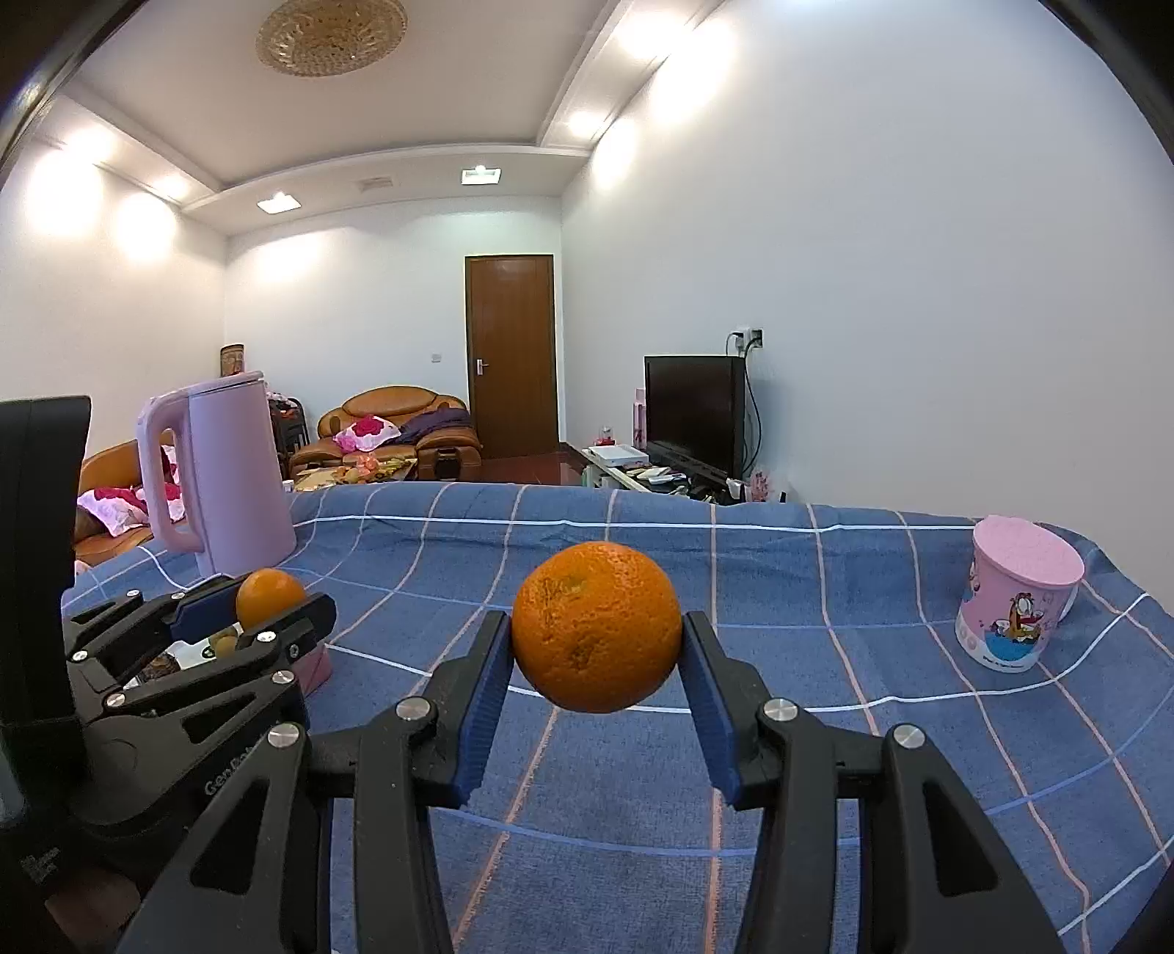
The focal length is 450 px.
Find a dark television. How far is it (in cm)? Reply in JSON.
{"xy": [695, 395], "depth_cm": 174.1}
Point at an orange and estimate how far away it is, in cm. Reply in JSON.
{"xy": [596, 614], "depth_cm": 10.2}
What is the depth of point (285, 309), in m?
3.345
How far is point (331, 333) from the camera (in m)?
3.572
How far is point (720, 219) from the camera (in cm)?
157.0
